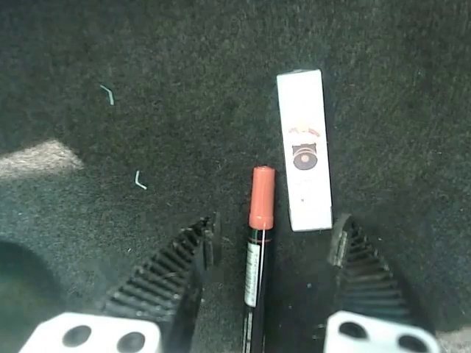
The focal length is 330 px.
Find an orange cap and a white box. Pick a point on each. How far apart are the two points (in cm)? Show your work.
Orange cap: at (260, 218), depth ≈ 14.5 cm
White box: at (299, 87), depth ≈ 14.5 cm
Gap in the image plane ≈ 6.0 cm
Depth gap = 14.5 - 14.5 = 0.0 cm
Straight-line distance = sqrt(gap in the image plane^2 + depth gap^2) = sqrt(6.0^2 + 0.0^2) = 6.0 cm
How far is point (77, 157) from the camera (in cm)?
15.8
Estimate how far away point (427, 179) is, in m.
0.147
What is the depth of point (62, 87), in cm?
15.5
